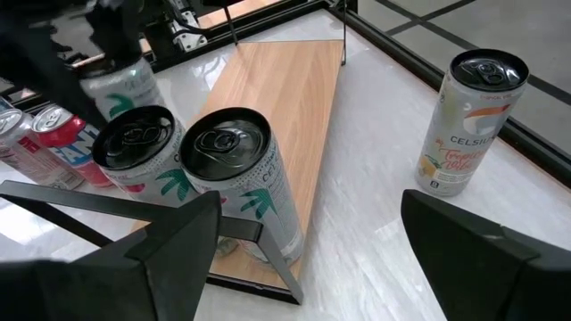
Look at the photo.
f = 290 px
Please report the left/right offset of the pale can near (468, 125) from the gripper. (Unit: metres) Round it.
0.15 metres to the right
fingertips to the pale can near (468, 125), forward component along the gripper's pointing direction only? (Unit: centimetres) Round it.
14 centimetres
